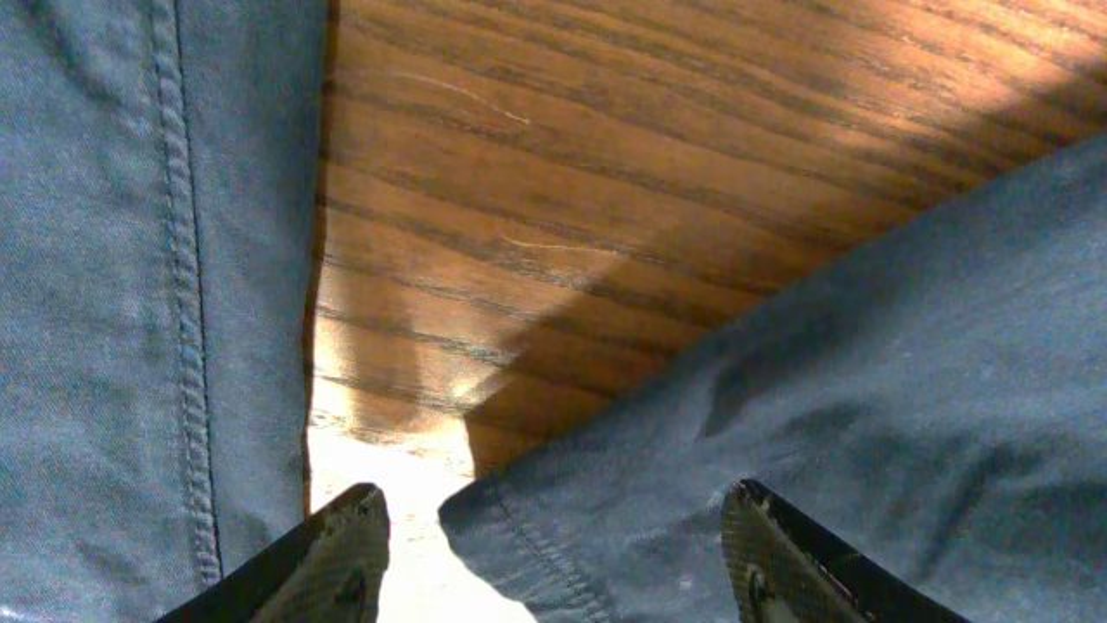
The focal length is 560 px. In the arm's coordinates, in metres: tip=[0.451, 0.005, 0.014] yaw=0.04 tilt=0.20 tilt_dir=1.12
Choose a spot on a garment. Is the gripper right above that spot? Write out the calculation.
Garment: pixel (896, 395)
Spot straight below the gripper: (546, 464)
Offset right in the picture ~ 0.074 m
Offset up in the picture ~ 0.011 m
Picture right, in the arm's axes = (cos(yaw), sin(yaw)) = (cos(0.04), sin(0.04)) = (0.999, 0.040)
Picture up, in the arm's axes = (-sin(yaw), cos(yaw)) = (-0.040, 0.999)
Move = offset right * picture right + offset up * picture up = 0.074 * (0.999, 0.040) + 0.011 * (-0.040, 0.999) = (0.073, 0.014) m
New position = tip + move = (0.451, 0.005) + (0.073, 0.014) = (0.524, 0.019) m
Length of the move = sqrt(0.073**2 + 0.014**2) = 0.074 m
Lined up (within 0.02 m)? 0.074 >= 0.02, so no
